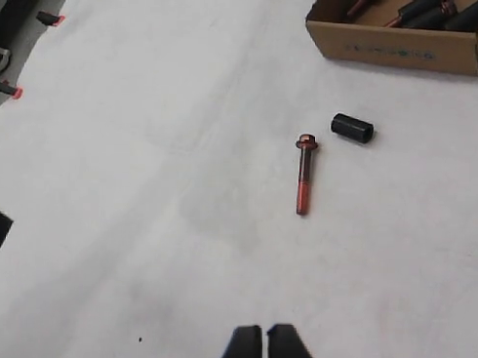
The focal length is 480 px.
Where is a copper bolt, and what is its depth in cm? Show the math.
Position in the image: (307, 143)
Edges: (306, 134), (306, 214)
Span in the image = 214 - 134 = 80 px
Actual span ~ 7.2 cm
Distance from the camera = focal length * actual span / span in the image = 480 * 7.2 / 80 = 43.2 cm
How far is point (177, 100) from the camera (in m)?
0.554
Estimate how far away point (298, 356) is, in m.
0.098
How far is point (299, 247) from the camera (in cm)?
41.2
